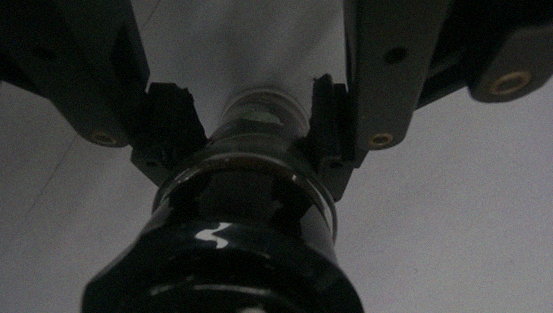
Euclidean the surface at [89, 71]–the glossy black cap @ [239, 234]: 1.1 in
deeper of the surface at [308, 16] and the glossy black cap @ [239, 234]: the surface at [308, 16]
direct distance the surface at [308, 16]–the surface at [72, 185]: 5.8 in
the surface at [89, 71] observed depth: 1.4 in
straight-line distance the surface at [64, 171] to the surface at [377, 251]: 7.0 in
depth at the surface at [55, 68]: 1.4 in
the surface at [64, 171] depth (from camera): 5.8 in
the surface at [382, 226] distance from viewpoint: 6.2 in
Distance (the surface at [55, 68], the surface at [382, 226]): 6.2 in
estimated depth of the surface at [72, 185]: 5.9 in
